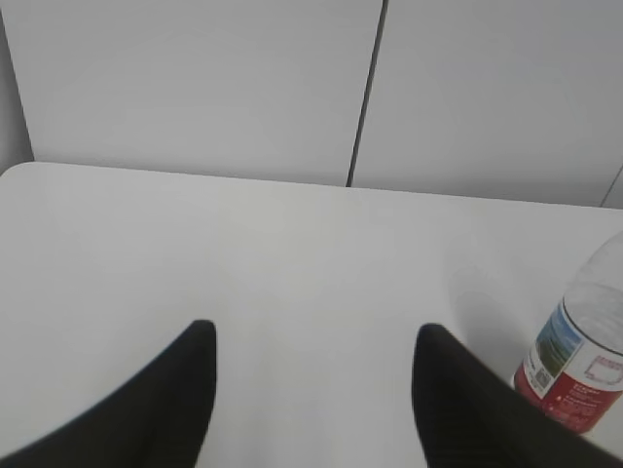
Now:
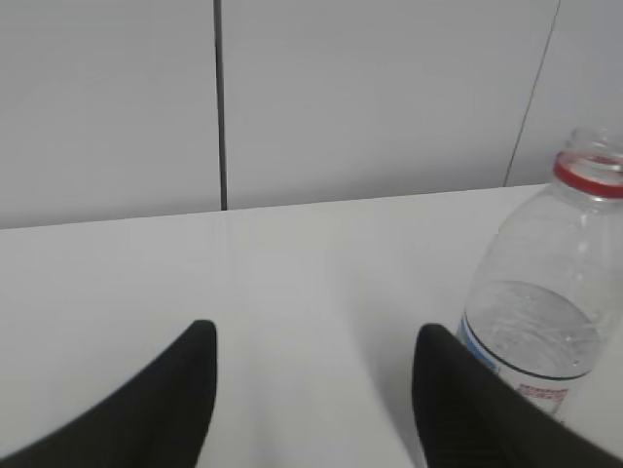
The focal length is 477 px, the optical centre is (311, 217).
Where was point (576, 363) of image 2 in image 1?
out of view
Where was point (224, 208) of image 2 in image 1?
[346, 184]
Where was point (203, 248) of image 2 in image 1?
[332, 215]
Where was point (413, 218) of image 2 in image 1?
[511, 222]
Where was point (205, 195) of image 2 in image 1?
[334, 171]
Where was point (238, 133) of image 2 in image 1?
[373, 124]
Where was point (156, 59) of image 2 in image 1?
[323, 57]
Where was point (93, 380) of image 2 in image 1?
[257, 299]
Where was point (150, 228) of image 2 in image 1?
[289, 192]
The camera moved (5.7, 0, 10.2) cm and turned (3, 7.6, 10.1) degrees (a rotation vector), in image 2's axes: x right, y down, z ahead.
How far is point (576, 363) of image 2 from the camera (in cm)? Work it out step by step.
In image 1: out of view, so can't triangulate
Depth by eye ≈ 20.1 cm
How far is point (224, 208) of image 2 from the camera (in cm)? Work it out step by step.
In image 1: (346, 184)
Lens distortion: small
Corrected for the turn = (346, 184) rotated by (-3, -7.6, -10.1) degrees = (279, 209)
Disparity in x = 279 - 224 = 55 px
Pixels from centre = 279 - 311 = -32 px
Depth = (focal length × move right - pixels from centre × move ahead) / disparity = (477 × 5.7 - (-32) × 10.2) / 55 = (2718.9 - (-326.4)) / 55 = 3045.3 / 55 = 55.4 cm
